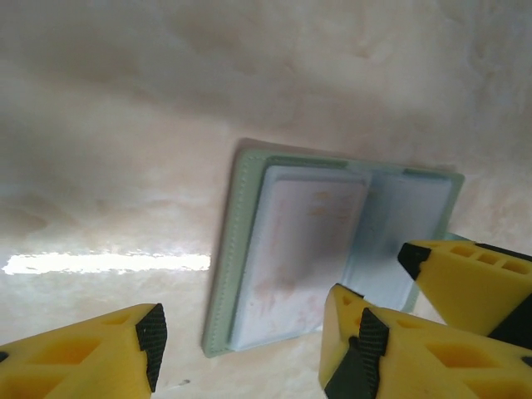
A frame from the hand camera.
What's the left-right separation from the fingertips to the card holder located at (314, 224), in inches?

1.0in right

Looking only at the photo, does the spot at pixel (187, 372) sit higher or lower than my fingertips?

lower

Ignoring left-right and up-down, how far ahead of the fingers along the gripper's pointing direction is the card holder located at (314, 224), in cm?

6.7cm

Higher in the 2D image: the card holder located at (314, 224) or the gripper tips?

the card holder located at (314, 224)

